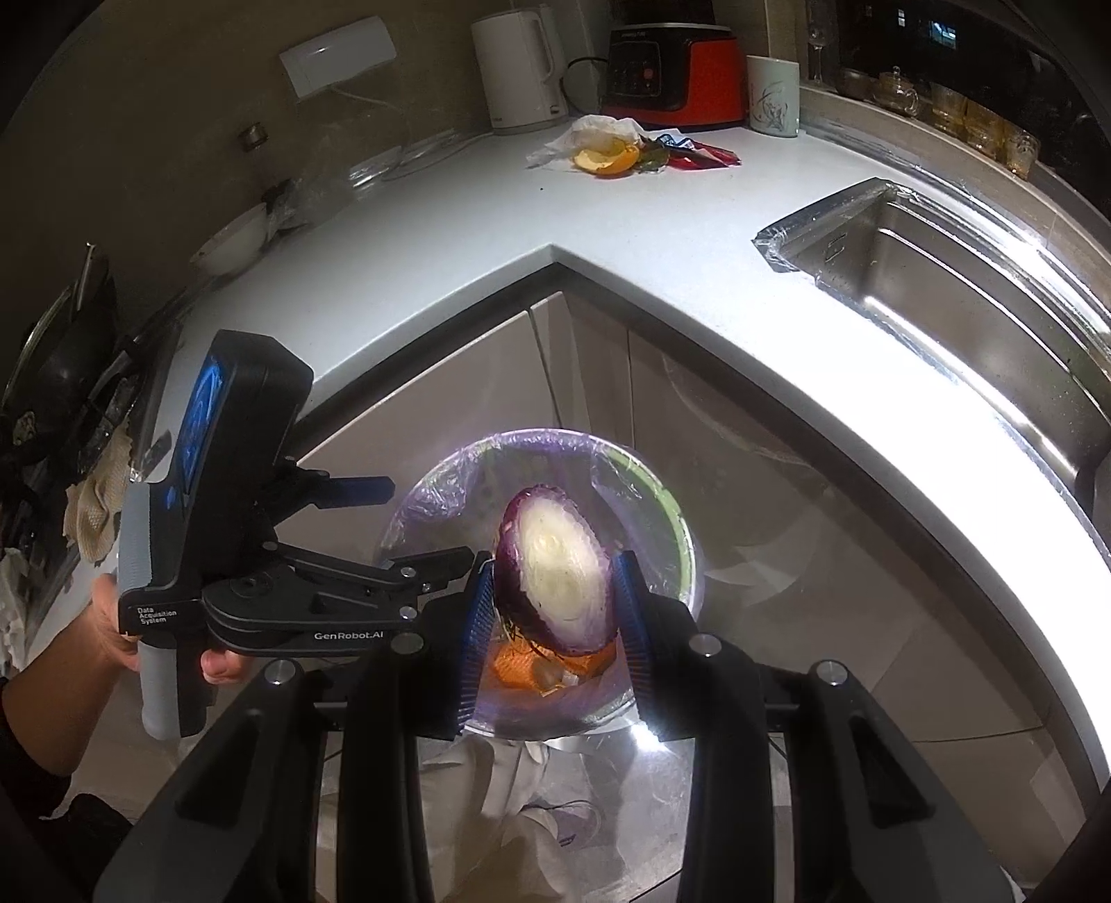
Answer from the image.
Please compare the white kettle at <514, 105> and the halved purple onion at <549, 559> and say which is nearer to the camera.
halved purple onion
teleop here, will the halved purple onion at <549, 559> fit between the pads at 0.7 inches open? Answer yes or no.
No
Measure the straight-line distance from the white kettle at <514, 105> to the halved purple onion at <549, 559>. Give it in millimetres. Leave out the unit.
794
